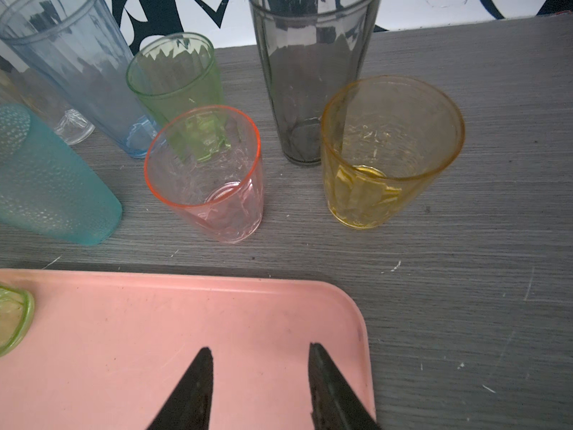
> Estimate how far from the lens the surface at 171,272 is. Tell me briefly.
Approximately 22 cm.
> Need the farther of the surface at 375,244 and the surface at 135,20 from the camera. Tell me briefly.
Probably the surface at 135,20.
> Check which of the surface at 81,344 and the surface at 95,137 is farther from the camera. Answer in a sentence.
I'd go with the surface at 95,137.
> please estimate depth for the surface at 316,407
Answer in a sentence.
I'd say 9 cm.
> how far the surface at 95,137 from the surface at 171,272
Answer in a sentence.
I get 23 cm.
> Depth reading at the surface at 37,382? Answer in a sentence.
I'd estimate 18 cm.
> what is distance between the surface at 316,407 and the surface at 81,344
Tell me briefly.
approx 22 cm
